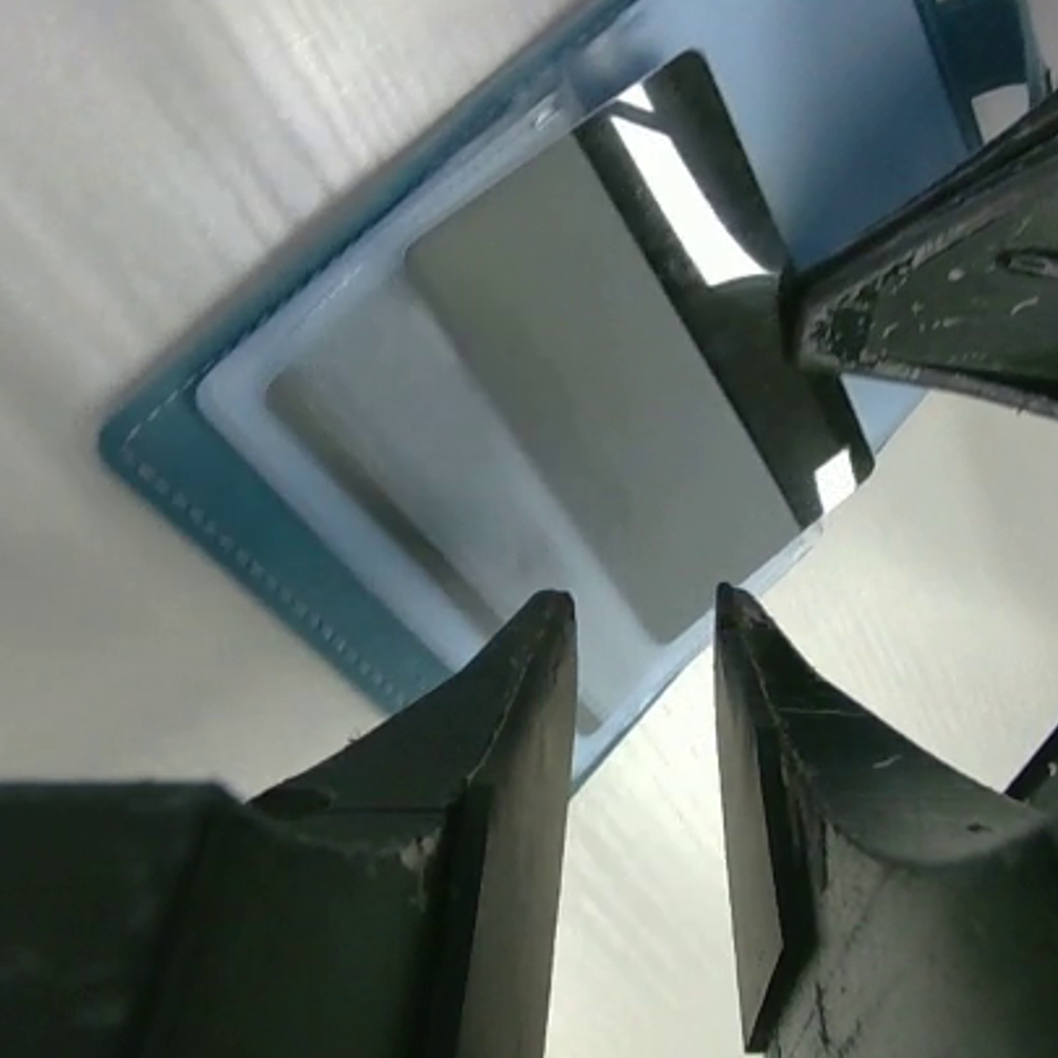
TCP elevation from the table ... 3 centimeters
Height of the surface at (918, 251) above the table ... 3 centimeters
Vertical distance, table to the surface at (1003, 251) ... 4 centimeters
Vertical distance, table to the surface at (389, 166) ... 0 centimeters
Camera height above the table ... 14 centimeters
